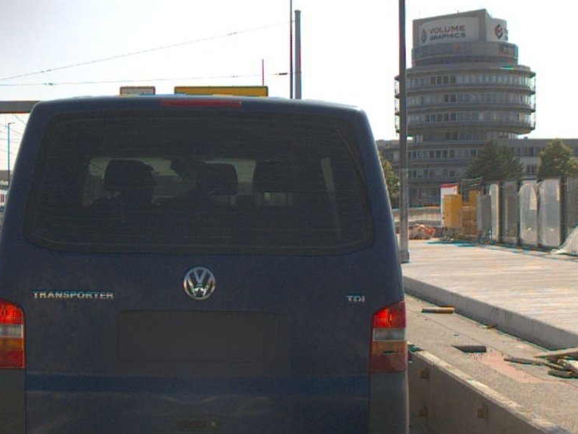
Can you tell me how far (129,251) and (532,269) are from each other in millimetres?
20183

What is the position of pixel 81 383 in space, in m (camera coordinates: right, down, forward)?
(-0.84, 0.64, 4.96)

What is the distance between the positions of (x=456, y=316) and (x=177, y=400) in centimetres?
1377

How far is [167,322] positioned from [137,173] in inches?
23.2

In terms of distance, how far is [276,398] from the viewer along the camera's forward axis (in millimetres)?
4951

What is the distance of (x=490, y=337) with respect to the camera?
15.5 meters

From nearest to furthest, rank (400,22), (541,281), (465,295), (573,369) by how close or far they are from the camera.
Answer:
(573,369) → (465,295) → (541,281) → (400,22)

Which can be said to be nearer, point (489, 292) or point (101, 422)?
point (101, 422)

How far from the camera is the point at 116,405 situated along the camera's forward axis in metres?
4.92

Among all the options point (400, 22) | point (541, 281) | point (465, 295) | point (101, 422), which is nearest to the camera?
point (101, 422)

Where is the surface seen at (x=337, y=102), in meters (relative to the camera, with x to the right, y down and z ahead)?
(0.20, -0.46, 5.24)

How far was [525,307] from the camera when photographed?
1675 cm

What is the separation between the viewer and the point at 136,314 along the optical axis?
4.94 meters

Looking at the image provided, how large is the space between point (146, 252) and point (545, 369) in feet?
27.6

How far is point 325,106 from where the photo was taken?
17.3ft

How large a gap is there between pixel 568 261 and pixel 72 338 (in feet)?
74.2

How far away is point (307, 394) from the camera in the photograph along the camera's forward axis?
5018 millimetres

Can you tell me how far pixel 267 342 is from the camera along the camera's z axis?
5.05 m

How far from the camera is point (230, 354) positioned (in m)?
5.07

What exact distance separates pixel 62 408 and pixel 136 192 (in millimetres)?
882

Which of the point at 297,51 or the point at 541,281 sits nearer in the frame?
the point at 541,281

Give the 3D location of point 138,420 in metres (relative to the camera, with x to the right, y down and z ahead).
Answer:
(-0.60, 0.78, 4.94)

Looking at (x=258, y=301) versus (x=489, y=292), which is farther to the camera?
(x=489, y=292)
